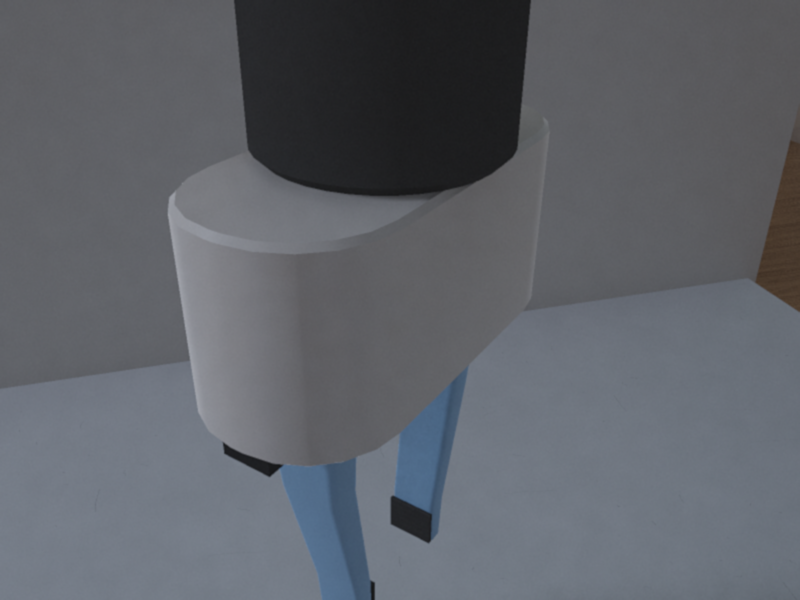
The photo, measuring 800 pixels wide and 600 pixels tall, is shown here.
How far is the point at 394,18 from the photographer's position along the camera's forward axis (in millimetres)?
155

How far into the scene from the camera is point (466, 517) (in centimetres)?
57.2

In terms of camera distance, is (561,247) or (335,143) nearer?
(335,143)

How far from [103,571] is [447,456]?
1.157 ft

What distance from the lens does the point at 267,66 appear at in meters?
0.17

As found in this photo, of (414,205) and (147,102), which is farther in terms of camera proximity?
(147,102)

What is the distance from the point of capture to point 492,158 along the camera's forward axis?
0.18 m

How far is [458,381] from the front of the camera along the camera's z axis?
27.0 centimetres

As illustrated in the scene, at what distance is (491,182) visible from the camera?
19.8cm

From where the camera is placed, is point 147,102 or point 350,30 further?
point 147,102

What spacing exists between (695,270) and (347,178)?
0.80 meters

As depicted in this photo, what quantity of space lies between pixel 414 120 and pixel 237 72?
52.2cm

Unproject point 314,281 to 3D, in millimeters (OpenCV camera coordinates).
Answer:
(-18, -4, 160)

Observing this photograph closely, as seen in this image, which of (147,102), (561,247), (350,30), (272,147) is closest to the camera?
(350,30)

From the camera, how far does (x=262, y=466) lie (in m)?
0.19

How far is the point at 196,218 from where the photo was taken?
0.17 metres

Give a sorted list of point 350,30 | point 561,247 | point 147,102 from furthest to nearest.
point 561,247 → point 147,102 → point 350,30

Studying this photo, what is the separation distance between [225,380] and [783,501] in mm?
543

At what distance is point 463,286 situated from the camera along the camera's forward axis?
20.2 centimetres

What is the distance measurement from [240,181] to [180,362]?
0.60 m

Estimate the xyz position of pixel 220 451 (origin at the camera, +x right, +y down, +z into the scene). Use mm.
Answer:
(-148, 125, 639)

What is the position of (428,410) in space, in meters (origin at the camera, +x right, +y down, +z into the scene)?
(0.010, 0.040, 0.277)

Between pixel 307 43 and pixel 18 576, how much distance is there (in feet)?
1.63
